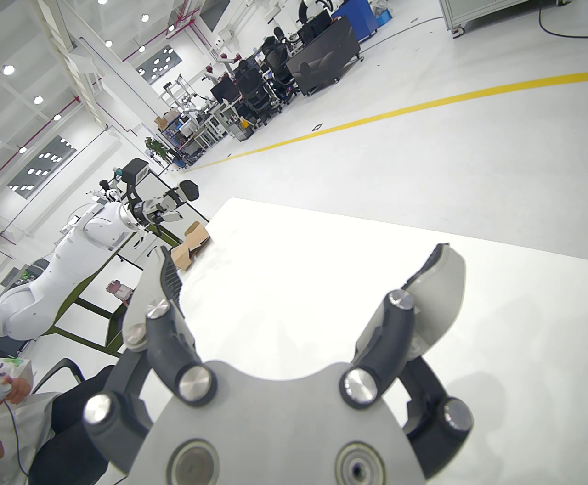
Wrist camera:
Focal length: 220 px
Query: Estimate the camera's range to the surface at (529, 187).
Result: 81cm
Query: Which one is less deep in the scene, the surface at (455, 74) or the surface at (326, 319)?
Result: the surface at (326, 319)
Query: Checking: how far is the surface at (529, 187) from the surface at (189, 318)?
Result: 130cm
